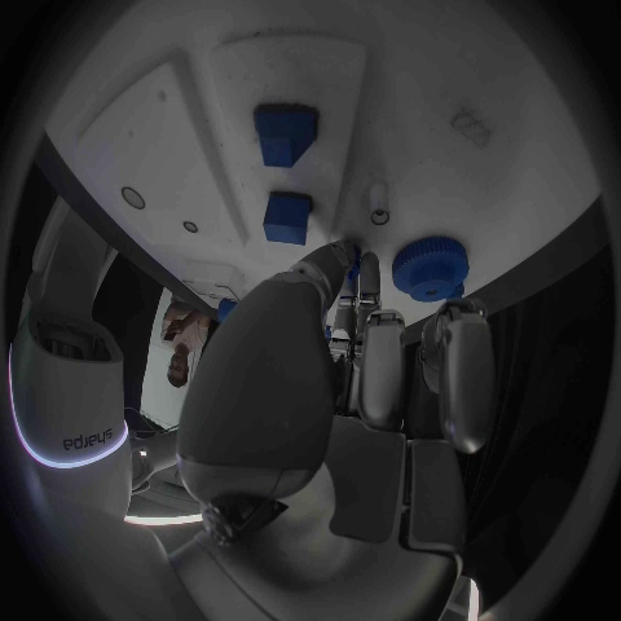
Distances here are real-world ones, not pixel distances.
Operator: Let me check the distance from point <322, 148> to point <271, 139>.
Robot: 27 millimeters
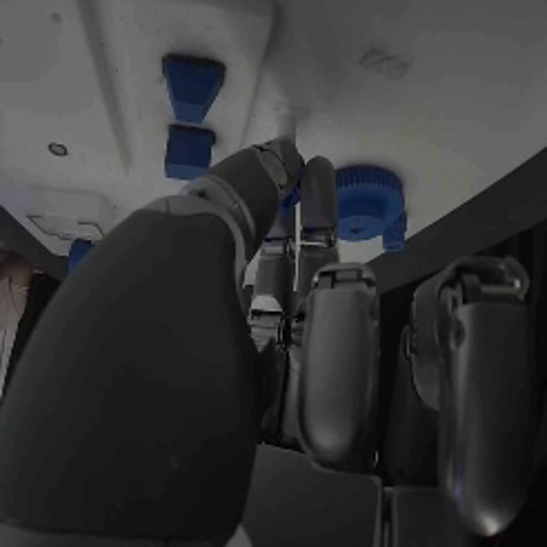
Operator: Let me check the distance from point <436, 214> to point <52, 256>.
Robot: 480 millimeters
